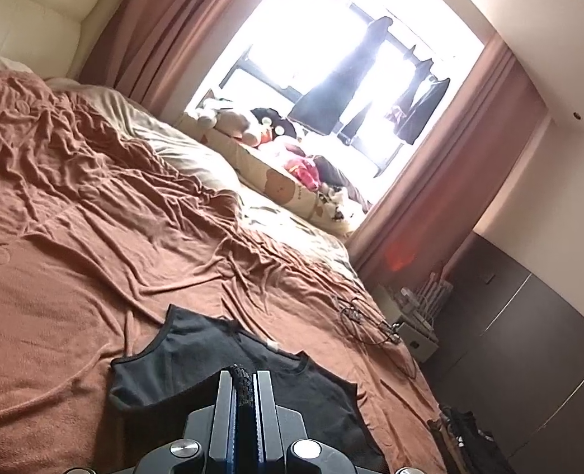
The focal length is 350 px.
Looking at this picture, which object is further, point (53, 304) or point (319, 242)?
point (319, 242)

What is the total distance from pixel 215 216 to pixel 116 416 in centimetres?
80.4

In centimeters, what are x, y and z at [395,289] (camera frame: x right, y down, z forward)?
(70.6, 33.6, 220.4)

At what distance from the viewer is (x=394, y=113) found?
7.575 feet

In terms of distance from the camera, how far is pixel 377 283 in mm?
2203

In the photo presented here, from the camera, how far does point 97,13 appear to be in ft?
4.099

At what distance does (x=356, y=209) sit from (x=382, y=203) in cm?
26.3

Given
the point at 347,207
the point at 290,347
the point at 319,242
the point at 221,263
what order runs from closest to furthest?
the point at 290,347
the point at 221,263
the point at 319,242
the point at 347,207

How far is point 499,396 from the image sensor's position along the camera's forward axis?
1.477 metres

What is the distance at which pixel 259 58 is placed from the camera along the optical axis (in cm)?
238.8

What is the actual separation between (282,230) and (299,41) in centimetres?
172.8

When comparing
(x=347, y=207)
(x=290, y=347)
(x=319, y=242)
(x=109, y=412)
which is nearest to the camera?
(x=109, y=412)

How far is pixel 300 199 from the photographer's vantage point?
6.754 ft

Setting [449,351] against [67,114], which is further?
[449,351]

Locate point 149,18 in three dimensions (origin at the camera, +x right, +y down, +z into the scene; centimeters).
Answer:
(-68.7, -120.7, 142.8)

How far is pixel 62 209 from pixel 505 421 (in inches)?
81.23

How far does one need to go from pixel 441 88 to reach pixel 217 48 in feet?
5.253

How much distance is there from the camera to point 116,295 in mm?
477

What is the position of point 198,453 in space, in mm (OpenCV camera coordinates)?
(-21, 50, 65)

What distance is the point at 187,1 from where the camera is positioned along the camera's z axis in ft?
4.799

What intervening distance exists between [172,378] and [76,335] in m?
0.140

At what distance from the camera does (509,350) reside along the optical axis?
5.232 feet

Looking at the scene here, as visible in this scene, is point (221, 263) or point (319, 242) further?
point (319, 242)
